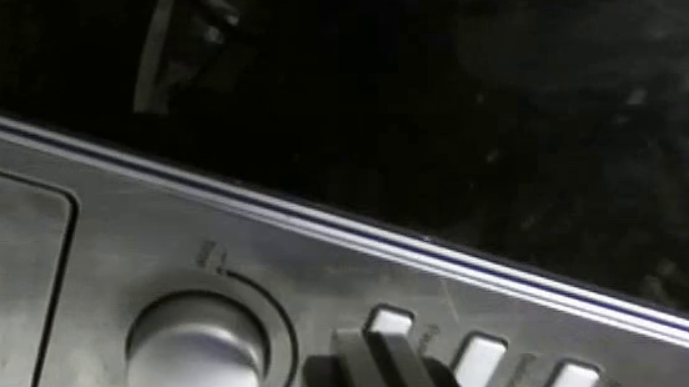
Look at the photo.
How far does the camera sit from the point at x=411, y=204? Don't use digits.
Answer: nineteen centimetres
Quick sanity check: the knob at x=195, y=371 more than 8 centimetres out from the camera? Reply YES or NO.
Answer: YES
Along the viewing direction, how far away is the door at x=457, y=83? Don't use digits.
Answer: eighteen centimetres
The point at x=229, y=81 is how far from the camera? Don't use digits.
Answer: eighteen centimetres
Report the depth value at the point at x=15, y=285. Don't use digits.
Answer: twenty centimetres
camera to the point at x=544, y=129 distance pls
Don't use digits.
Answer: nineteen centimetres
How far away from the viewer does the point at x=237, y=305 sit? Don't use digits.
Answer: twenty centimetres
